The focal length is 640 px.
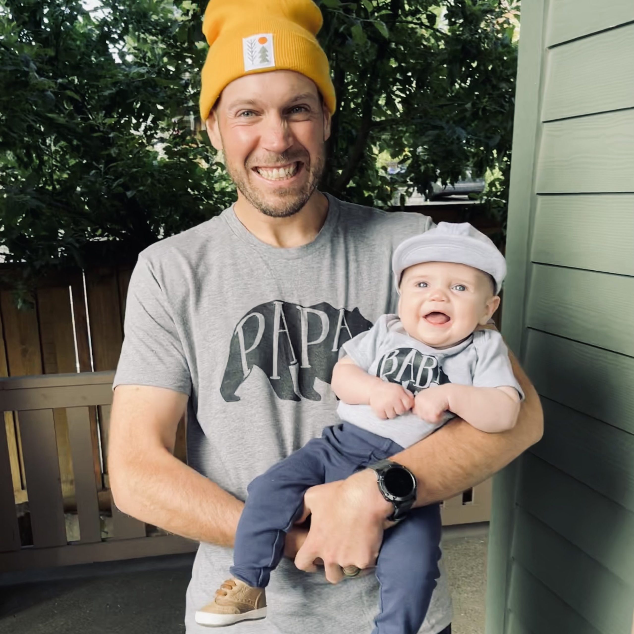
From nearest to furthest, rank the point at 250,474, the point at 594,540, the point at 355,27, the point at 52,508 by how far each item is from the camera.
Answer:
the point at 250,474, the point at 594,540, the point at 355,27, the point at 52,508

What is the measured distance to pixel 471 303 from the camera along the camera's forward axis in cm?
125

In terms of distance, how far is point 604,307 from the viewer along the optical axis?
1.45 metres

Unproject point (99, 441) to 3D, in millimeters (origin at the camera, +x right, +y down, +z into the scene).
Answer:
(-1190, 682, 3482)

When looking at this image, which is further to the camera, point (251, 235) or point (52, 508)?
point (52, 508)

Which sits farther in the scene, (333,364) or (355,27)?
(355,27)

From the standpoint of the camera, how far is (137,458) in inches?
49.1

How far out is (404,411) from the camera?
1.24m

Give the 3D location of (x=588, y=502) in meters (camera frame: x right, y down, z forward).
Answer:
(0.68, 0.47, 1.59)

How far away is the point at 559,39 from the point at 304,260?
2.66ft

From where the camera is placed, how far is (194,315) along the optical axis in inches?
52.9

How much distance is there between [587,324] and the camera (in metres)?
1.51

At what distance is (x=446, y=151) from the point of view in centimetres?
322

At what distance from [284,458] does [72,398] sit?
175cm

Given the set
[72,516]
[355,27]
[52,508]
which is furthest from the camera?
[72,516]

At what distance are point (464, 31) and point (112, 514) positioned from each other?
9.42 ft

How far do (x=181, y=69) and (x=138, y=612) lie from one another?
2.52 m

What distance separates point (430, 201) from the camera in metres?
3.75

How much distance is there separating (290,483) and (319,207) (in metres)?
0.63

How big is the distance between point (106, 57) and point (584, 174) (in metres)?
2.59

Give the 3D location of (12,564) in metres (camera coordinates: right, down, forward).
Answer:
(-1.40, 1.14, 2.92)

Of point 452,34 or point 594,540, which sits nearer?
point 594,540

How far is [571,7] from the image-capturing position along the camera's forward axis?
1.45m
